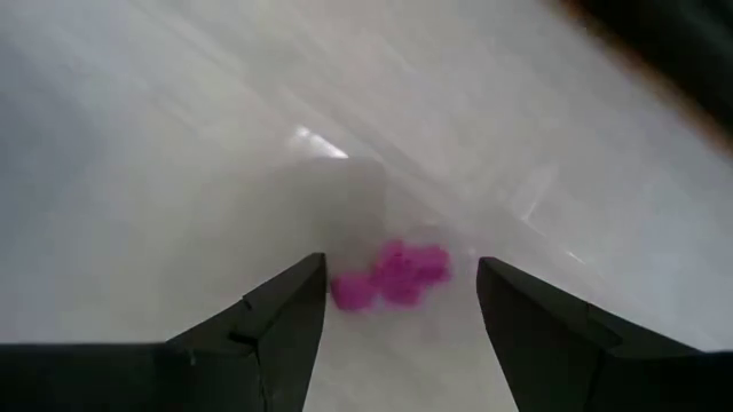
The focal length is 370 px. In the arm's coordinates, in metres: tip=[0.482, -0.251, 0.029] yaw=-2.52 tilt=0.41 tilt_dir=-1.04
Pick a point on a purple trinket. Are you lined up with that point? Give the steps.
Purple trinket: at (391, 276)
Going straight down, the gripper lands at: (398, 266)
Error right in the image ≈ -0.003 m
Error up in the image ≈ -0.004 m
Image right, in the arm's axes = (cos(yaw), sin(yaw)) = (cos(-2.52), sin(-2.52)) = (-0.813, -0.582)
Image up, in the arm's axes = (-sin(yaw), cos(yaw)) = (0.582, -0.813)
Move = error right * image right + error up * image up = -0.003 * (-0.813, -0.582) + (-0.004) * (0.582, -0.813) = (0.000, 0.005) m
New position = tip + move = (0.482, -0.251) + (0.000, 0.005) = (0.482, -0.246) m
Distance to move = sqrt(0.000^2 + 0.005^2) = 0.005 m
Lined up (within 0.02 m)? 0.005 < 0.02, so yes
